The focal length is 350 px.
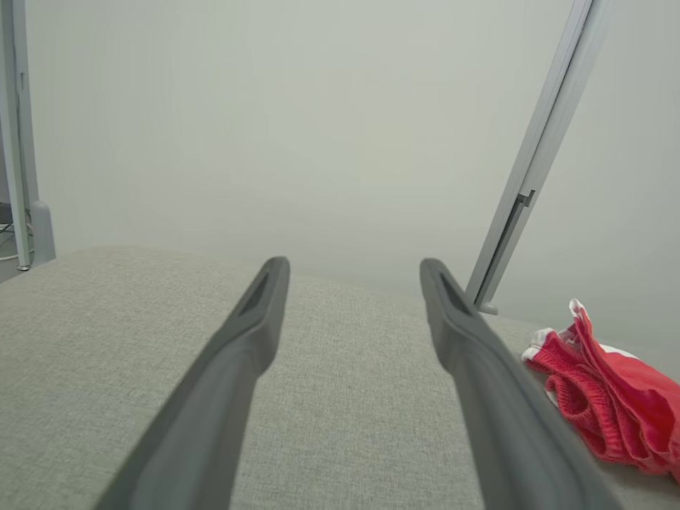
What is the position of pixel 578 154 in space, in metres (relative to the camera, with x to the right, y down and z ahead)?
(0.453, -0.191, 0.618)

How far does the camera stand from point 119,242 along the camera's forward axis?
0.813m

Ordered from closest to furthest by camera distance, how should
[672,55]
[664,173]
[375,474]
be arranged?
[375,474] → [672,55] → [664,173]

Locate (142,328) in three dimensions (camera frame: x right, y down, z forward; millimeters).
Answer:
(-174, 65, 317)

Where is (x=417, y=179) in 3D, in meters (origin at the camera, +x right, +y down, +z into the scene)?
(0.153, -0.149, 0.675)

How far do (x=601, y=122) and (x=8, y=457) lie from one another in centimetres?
85.4

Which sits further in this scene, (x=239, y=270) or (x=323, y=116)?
(x=323, y=116)

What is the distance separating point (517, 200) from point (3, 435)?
766mm

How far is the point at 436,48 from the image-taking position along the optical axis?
58.4 centimetres

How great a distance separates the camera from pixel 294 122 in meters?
0.664

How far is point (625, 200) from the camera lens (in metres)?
0.637

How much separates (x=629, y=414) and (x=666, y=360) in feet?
1.026

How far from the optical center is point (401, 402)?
28.1 cm

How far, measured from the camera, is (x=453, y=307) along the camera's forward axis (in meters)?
0.084

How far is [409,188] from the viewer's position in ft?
2.243

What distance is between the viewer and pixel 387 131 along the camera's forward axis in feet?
2.129

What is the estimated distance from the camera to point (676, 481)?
0.791ft

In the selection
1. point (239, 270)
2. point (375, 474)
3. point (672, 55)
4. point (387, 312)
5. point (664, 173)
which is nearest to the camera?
point (375, 474)

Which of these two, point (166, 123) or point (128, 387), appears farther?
point (166, 123)

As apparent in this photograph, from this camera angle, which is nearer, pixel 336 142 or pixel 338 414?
pixel 338 414

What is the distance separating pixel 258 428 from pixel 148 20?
0.728m

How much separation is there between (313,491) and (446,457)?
9.6 centimetres

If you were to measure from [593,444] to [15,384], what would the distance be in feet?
1.394
